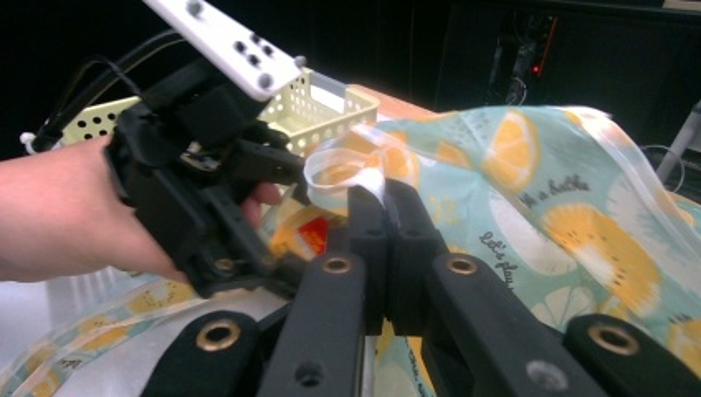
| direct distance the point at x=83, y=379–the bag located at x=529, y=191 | 29.3 cm |
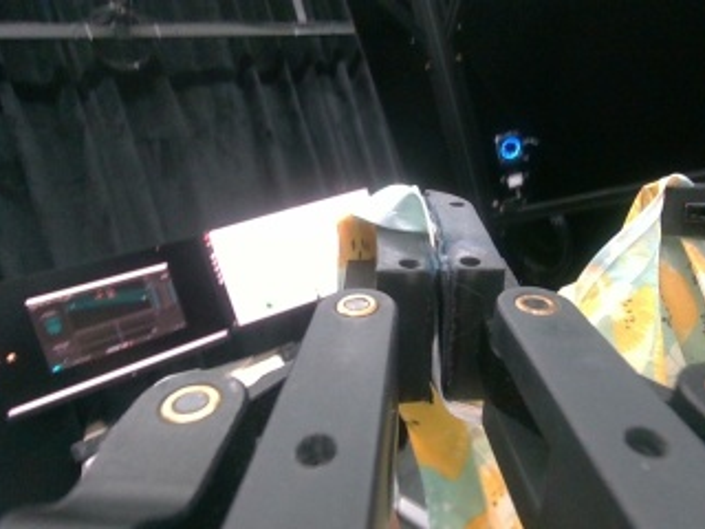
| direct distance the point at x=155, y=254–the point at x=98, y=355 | 32.4 cm |
